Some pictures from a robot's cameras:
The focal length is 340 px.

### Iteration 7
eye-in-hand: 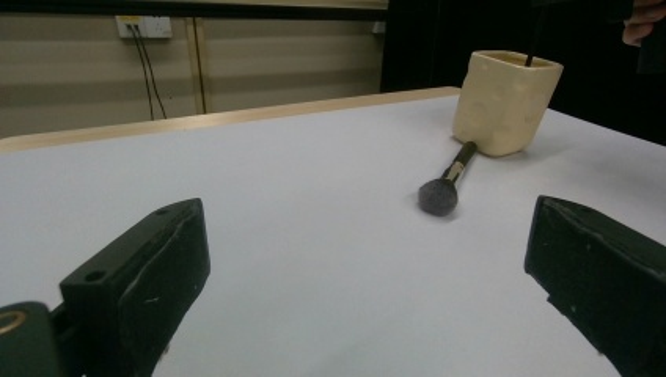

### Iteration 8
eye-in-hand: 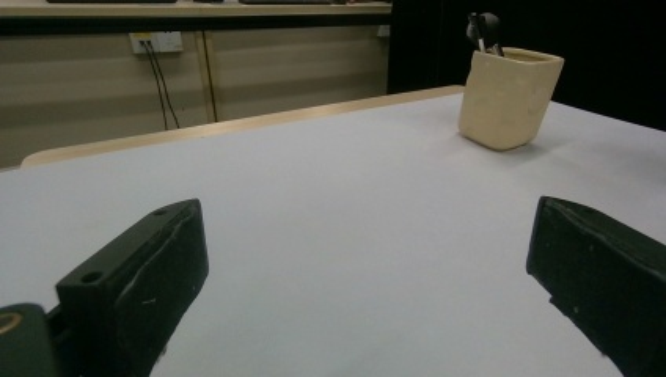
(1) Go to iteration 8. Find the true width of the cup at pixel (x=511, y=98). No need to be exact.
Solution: approx. 95 millimetres
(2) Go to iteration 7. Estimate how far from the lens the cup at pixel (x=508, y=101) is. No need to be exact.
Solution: approx. 374 millimetres
